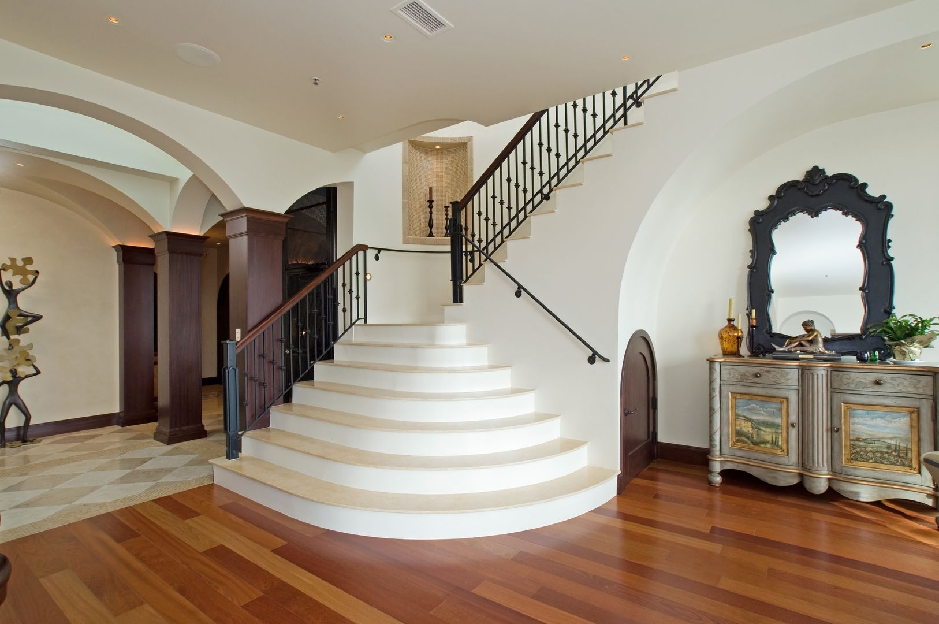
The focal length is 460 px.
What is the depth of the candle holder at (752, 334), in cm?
388.3
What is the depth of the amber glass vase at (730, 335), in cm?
371.1
